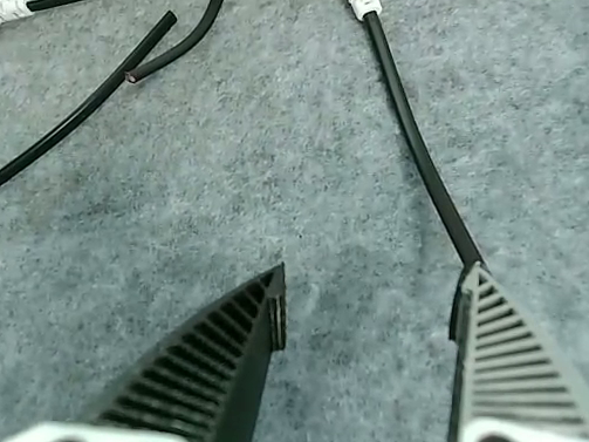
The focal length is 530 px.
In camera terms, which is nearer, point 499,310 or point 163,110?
point 499,310

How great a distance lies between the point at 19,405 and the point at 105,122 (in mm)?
109

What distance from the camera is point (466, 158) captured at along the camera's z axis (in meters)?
0.170

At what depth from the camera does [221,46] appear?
214 mm

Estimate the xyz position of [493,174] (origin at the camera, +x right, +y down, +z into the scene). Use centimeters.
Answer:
(6.3, -1.5, 16.6)

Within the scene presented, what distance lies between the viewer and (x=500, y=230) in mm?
160

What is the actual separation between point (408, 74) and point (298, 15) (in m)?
0.053

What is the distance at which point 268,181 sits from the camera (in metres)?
0.188

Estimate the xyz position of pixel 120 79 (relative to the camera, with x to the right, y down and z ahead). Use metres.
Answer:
(-0.072, -0.059, 0.220)

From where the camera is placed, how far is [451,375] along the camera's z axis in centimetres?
15.1

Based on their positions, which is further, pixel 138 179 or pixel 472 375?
pixel 138 179

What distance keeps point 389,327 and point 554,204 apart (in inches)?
2.44

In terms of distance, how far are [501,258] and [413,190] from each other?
0.034m

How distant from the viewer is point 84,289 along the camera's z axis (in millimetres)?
195

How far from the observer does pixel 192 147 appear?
0.202 m

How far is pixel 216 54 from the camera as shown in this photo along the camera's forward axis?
21.3 cm

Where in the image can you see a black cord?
(418, 147)

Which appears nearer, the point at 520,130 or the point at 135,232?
the point at 520,130
